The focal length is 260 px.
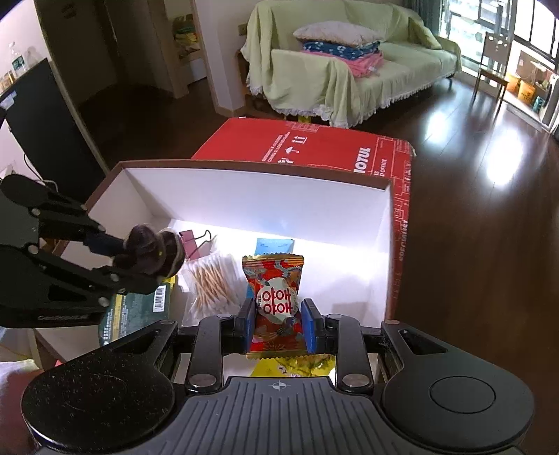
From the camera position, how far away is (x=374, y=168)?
0.398m

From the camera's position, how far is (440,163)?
4.598ft

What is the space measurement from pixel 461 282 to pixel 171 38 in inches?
118.83

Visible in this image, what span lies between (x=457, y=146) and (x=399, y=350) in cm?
207.1

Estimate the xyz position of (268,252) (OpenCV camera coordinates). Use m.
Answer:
(-0.013, 0.012, 0.318)

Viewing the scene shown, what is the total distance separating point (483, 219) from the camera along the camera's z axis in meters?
1.121

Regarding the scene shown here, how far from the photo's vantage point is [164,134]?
185.5 centimetres

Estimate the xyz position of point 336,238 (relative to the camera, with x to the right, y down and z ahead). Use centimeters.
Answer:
(6.8, -0.4, 30.5)

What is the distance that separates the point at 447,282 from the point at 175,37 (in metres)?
3.460

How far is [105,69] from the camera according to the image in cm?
268.4

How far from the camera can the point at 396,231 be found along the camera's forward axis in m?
0.320

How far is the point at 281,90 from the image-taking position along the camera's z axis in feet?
4.551

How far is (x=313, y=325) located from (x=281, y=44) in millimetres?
1713

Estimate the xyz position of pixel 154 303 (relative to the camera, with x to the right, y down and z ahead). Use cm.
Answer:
(-14.0, 6.9, 26.4)

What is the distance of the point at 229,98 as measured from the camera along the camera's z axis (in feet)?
5.658

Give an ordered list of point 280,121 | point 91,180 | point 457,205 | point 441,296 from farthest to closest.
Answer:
point 457,205
point 91,180
point 441,296
point 280,121

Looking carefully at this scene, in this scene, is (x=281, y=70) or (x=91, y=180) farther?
(x=281, y=70)

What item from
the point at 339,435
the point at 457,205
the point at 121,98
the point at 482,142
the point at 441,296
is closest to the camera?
the point at 339,435

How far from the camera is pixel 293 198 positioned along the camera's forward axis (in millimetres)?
271

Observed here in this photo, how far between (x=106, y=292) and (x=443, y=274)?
1.185 metres

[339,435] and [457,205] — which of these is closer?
[339,435]

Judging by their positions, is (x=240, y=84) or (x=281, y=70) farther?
(x=240, y=84)

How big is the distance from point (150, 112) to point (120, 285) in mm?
2738
